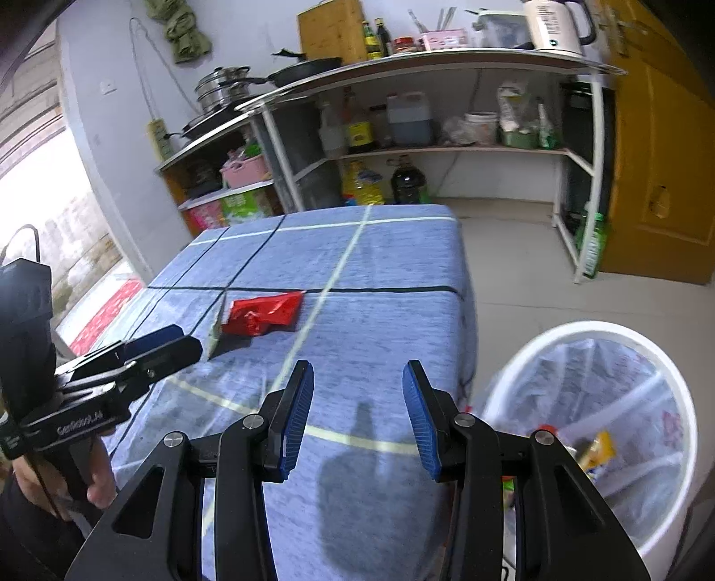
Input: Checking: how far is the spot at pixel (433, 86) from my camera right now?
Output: 810 millimeters
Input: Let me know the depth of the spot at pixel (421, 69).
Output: 648 millimeters
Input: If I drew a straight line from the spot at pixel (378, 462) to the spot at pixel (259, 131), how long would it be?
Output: 954 millimeters
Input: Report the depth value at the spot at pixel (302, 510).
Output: 139 millimeters
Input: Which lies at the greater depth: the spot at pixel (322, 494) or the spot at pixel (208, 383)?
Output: the spot at pixel (208, 383)
